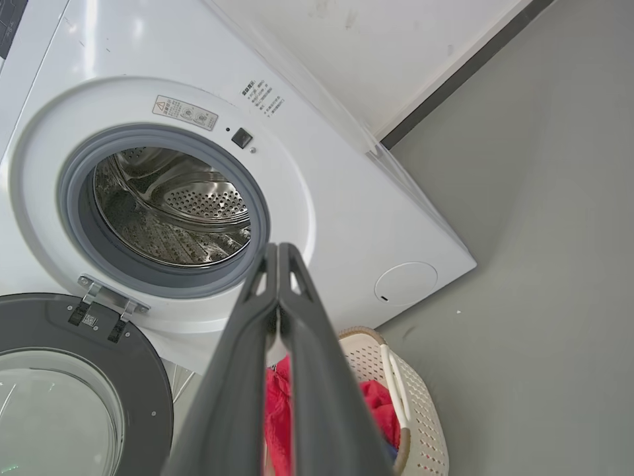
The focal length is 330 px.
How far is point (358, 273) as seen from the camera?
0.594m

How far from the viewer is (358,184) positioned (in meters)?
0.486

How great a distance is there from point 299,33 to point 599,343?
909mm

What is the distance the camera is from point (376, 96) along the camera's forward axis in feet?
3.273

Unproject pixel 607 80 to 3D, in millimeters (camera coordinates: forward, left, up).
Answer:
(665, -552, 299)

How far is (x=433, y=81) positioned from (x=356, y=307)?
0.723 metres

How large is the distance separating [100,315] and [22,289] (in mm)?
158

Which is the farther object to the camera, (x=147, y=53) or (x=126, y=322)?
(x=126, y=322)

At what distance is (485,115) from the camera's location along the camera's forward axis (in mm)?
869

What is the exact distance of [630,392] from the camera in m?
0.418

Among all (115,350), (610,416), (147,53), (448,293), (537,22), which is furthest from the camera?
(537,22)

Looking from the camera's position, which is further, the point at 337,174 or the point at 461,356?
the point at 461,356

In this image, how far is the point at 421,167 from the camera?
0.939 meters

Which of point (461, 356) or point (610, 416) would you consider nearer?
point (610, 416)

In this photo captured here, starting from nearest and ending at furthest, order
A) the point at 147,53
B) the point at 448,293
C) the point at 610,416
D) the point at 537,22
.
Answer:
the point at 147,53 → the point at 610,416 → the point at 448,293 → the point at 537,22

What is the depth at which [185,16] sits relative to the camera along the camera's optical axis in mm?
334

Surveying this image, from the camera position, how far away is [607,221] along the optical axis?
541 millimetres

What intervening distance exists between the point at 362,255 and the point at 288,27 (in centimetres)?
68.1

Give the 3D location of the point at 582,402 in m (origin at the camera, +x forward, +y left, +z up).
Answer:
(0.444, -0.335, -0.209)

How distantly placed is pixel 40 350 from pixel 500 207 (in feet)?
2.881

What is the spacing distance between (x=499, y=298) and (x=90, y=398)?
717 millimetres

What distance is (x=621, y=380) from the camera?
1.410ft

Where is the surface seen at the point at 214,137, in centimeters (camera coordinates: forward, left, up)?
(43.7, 14.2, 13.9)
